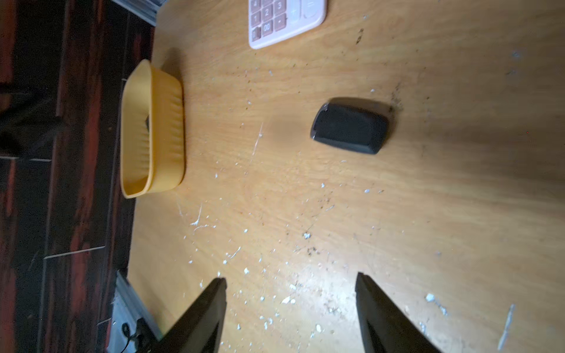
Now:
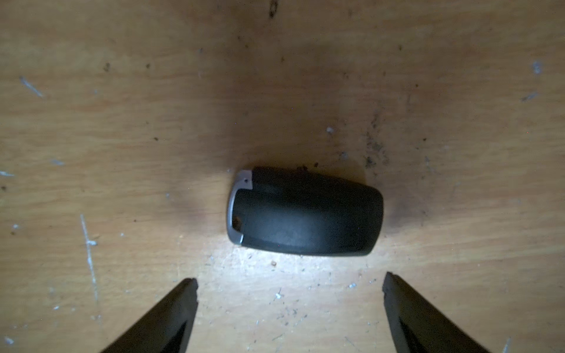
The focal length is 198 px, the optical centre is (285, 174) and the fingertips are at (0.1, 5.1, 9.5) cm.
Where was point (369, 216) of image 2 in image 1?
[376, 127]
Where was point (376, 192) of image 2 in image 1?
[384, 117]
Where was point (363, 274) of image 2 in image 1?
[375, 184]
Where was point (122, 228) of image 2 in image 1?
[273, 131]
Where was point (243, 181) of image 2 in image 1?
[324, 107]
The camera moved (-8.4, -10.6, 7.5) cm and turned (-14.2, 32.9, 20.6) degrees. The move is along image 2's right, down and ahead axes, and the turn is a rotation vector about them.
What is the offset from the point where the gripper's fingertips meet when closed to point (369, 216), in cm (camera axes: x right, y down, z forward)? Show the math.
In image 1: (376, 127)
Lens distortion: small
With the camera's turn undone = (376, 127) rotated by (14.2, -32.9, -20.6) degrees = (229, 65)
Shift in y = 65 - 216 = -151 px
Pixels from centre = 65 - 174 = -109 px
Depth = (focal length · move down - pixels from centre · move ahead) / shift = (198 · (-10.6) - (-109) · 7.5) / (-151) = (-2098.8 - (-817.5)) / (-151) = -1281.3 / (-151) = 8.5 cm
Right of the camera = (x - centre x) · depth / focal length = (369 - 285) · 8.5 / 198 = 3.6 cm
Down from the camera = (y - centre y) · depth / focal length = (216 - 174) · 8.5 / 198 = 1.8 cm
From the fingertips = (right, down, depth) - fingertips = (3.6, 1.8, 8.5) - (0.1, 5.1, 9.5) = (3.5, -3.3, -1.0) cm
Between the fingers? no
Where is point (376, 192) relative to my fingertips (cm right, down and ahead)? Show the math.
In image 1: (384, 117)
Lens distortion: small
With the camera's turn undone = (384, 117) rotated by (14.2, -32.9, -20.6) degrees = (233, 53)
Shift in x = 233 - 376 = -143 px
Pixels from centre = 233 - 285 = -52 px
Depth = (focal length · move right - pixels from centre · move ahead) / shift = (198 · (-8.4) - (-52) · 7.5) / (-143) = (-1663.2 - (-390)) / (-143) = -1273.2 / (-143) = 8.9 cm
Right of the camera = (x - centre x) · depth / focal length = (376 - 285) · 8.9 / 198 = 4.1 cm
Down from the camera = (y - centre y) · depth / focal length = (192 - 174) · 8.9 / 198 = 0.8 cm
From the fingertips = (right, down, depth) - fingertips = (4.1, 0.8, 8.9) - (0.1, 5.1, 9.5) = (4.0, -4.3, -0.6) cm
Between the fingers? no
